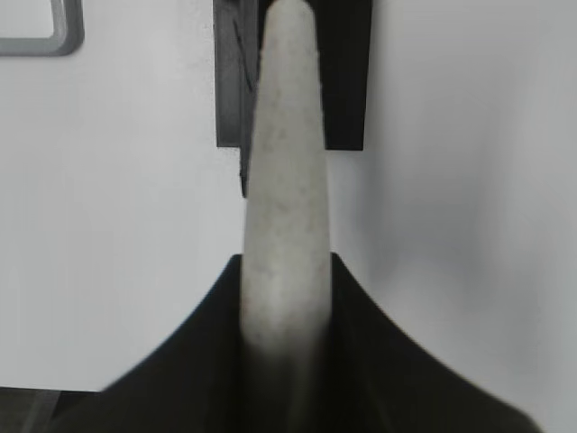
[request] What's the distance to the point at <92, 49> from the camera position? No need to be exact. Answer in a sentence.
[reply] I'd estimate 23 centimetres.
[request] Is the point at <184, 216> less than 20 centimetres from the camera?
[reply] No
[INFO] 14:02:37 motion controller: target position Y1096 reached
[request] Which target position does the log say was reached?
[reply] Y1096
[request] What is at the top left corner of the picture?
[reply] It is part of a grey frame or handle with a rounded corner.
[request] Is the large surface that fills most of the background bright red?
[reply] No, it's white or pale grey.
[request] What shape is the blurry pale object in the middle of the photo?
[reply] It is long and narrow, with a rounded tip that is thinner than its base.
